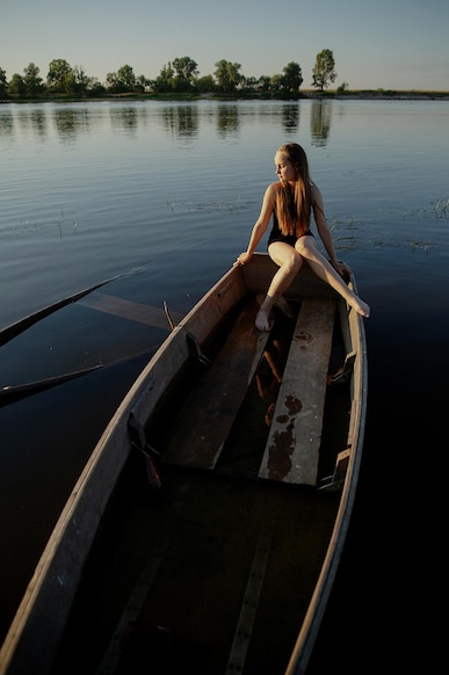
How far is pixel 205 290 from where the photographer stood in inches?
340

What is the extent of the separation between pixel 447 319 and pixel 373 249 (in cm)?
357

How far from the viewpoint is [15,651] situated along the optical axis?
6.79ft

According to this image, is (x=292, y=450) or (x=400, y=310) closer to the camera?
(x=292, y=450)

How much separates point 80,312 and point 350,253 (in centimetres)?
592

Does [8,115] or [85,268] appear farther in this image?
[8,115]

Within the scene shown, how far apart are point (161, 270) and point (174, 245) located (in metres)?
1.73

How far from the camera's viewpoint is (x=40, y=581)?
230cm

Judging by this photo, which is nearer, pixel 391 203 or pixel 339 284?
pixel 339 284

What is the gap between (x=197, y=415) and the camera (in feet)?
14.5

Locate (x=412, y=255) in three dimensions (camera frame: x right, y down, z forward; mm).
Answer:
(4027, -1753, 9811)

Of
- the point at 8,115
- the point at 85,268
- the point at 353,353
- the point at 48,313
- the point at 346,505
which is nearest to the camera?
the point at 346,505

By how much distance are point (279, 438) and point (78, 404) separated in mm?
2567

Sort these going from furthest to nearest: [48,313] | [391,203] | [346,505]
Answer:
1. [391,203]
2. [48,313]
3. [346,505]

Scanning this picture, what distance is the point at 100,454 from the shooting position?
3049mm

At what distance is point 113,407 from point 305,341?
2481mm

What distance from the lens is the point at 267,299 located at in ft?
20.0

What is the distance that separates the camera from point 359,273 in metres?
9.08

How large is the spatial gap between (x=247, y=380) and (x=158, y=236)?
24.9 feet

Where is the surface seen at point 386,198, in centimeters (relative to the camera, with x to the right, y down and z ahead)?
(511, -436, 1438)

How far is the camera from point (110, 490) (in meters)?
3.24

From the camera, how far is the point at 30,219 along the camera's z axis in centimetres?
1271

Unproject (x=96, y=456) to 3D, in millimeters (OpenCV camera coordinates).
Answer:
(-842, 784, 3028)
